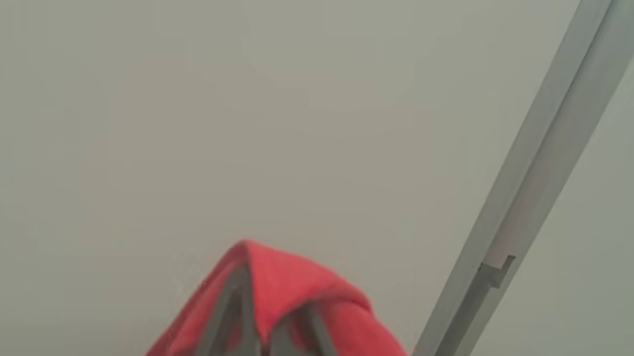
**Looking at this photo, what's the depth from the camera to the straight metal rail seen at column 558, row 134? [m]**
0.451 m

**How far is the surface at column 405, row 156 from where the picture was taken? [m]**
0.404 m

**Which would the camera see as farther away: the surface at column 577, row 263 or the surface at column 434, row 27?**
The surface at column 577, row 263

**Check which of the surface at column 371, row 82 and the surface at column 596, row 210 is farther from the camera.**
The surface at column 596, row 210

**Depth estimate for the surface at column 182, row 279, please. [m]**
0.372 m

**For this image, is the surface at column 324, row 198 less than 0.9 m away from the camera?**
Yes

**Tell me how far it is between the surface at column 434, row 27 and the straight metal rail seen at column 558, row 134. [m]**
0.155 m

